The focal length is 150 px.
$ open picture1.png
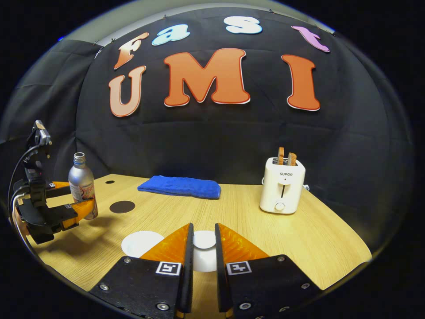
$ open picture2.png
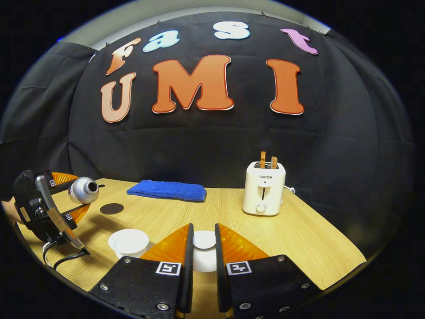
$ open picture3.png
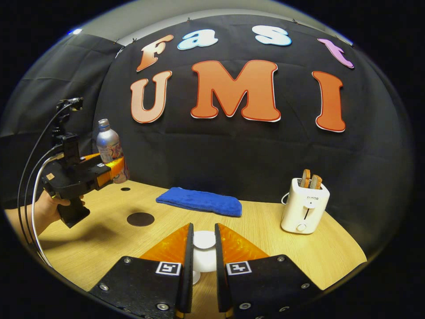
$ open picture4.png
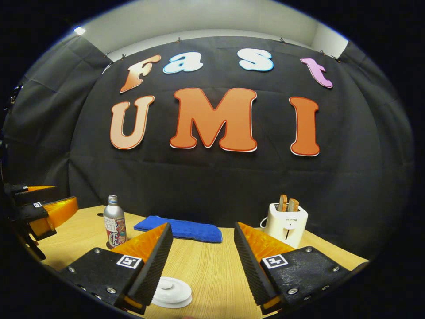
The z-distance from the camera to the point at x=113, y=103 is 71.2 centimeters.
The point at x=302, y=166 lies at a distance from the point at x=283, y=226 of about 31.5 centimeters.
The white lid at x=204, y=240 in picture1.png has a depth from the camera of 11.4 centimeters.
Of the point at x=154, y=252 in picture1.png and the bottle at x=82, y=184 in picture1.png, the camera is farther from the bottle at x=82, y=184 in picture1.png.
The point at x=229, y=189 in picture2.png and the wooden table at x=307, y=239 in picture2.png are 46.9 centimeters apart.
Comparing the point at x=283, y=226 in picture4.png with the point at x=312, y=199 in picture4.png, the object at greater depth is the point at x=312, y=199 in picture4.png.
